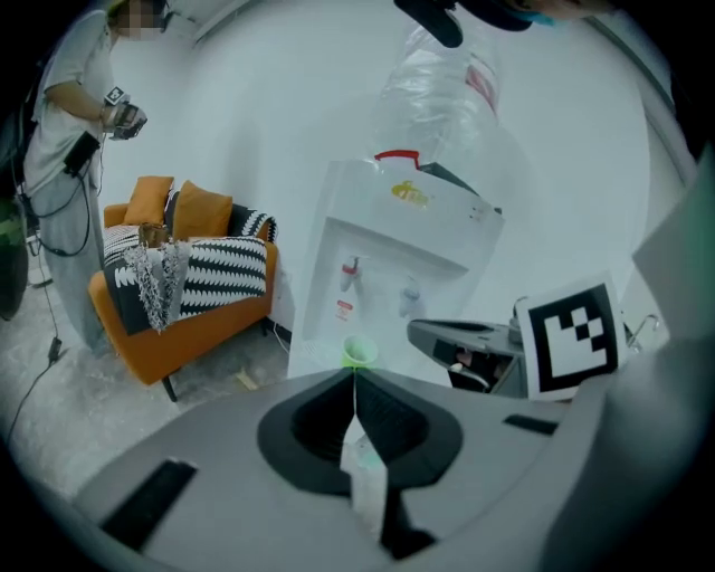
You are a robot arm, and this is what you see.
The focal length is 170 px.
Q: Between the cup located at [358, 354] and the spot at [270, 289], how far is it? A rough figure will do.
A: About 63cm.
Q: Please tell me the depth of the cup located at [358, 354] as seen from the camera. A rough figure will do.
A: Looks like 34cm.
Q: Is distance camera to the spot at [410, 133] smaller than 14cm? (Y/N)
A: N
